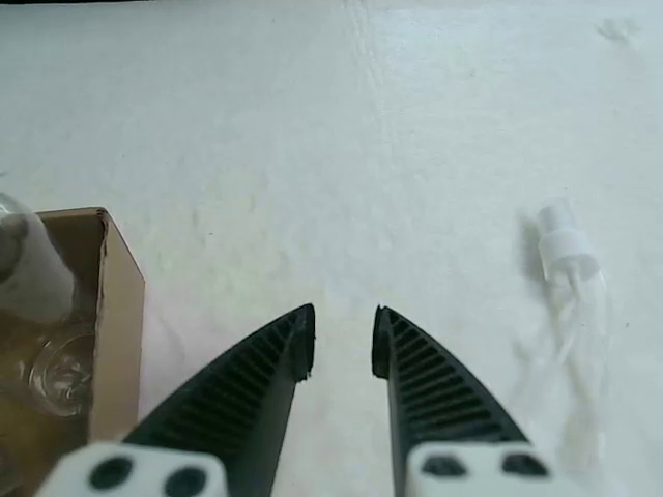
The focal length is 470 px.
Camera distance of the box at [116, 300]? Roughly is fine. Answer in a sentence.
=> Looking through the camera, the box at [116, 300] is about 166 millimetres away.
Estimate the distance from the camera to point [597, 238]. Roughly is fine. Answer in a sentence.
=> Relative to the camera, point [597, 238] sits at a depth of 246 millimetres.
Which of point [69, 410] and point [83, 186] is the camera farther from? Answer in a sentence.
=> Between point [69, 410] and point [83, 186], the greater distance from the camera belongs to point [83, 186].
Is distance camera to point [594, 91] smaller than 100 millimetres?
=> No
Give me the range from the camera to point [149, 279]. Roughly is fine. Answer in a sentence.
=> The camera sees point [149, 279] at a depth of 218 millimetres.
Which has the larger depth value, point [147, 243] or point [212, 443]? Answer in a sentence.
=> Of point [147, 243] and point [212, 443], the camera is farther from point [147, 243].
